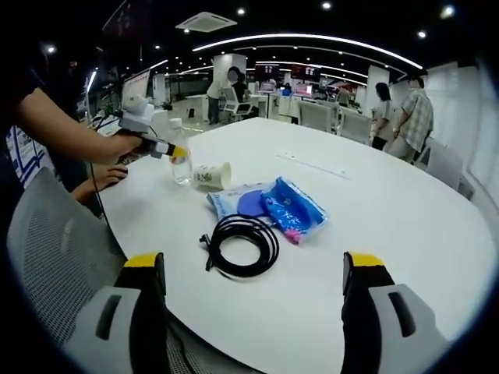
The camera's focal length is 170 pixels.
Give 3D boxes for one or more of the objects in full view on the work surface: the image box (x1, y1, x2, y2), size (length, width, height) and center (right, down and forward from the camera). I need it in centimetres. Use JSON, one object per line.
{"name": "coiled black cable", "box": [200, 214, 279, 277], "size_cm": [12.6, 11.8, 2.7], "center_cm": [-1.3, 10.1, 26.9]}

